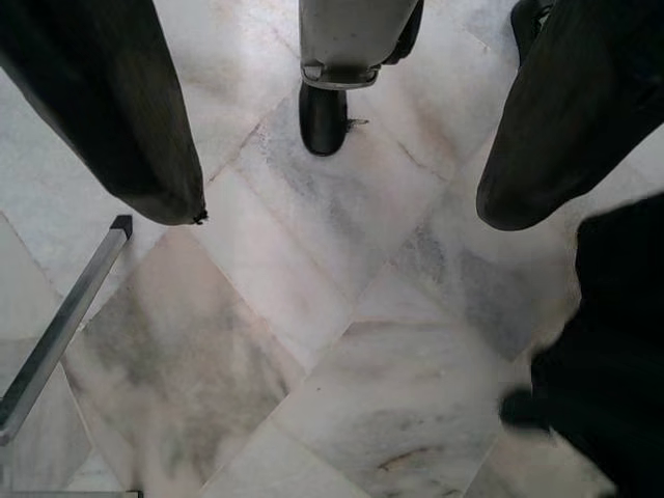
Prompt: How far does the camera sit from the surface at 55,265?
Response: Around 609 mm

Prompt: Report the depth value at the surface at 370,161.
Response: Around 602 mm

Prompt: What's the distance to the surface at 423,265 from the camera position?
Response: Around 617 mm

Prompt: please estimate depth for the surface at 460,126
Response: Around 597 mm

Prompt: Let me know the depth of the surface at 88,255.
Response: Around 608 mm

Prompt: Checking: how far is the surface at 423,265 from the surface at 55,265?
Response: Around 547 mm

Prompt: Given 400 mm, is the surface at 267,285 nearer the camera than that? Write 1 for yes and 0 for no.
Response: 0

